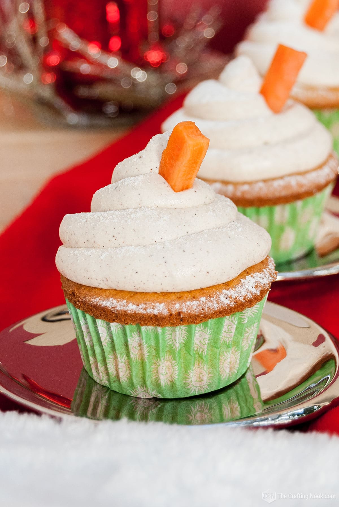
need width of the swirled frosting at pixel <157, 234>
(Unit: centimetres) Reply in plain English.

To fit around the swirled frosting at pixel <157, 234>, the fingers should spread 6.8cm.

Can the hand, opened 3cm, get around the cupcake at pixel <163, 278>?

no

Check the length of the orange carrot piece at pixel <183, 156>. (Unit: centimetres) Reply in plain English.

The maximum extent of the orange carrot piece at pixel <183, 156> is roughly 2.3cm.

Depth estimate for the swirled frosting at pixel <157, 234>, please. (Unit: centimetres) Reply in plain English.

The swirled frosting at pixel <157, 234> sits 27.7cm from the camera.

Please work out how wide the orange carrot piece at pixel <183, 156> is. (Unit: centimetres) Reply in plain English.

The width across the orange carrot piece at pixel <183, 156> works out to 1.3cm.

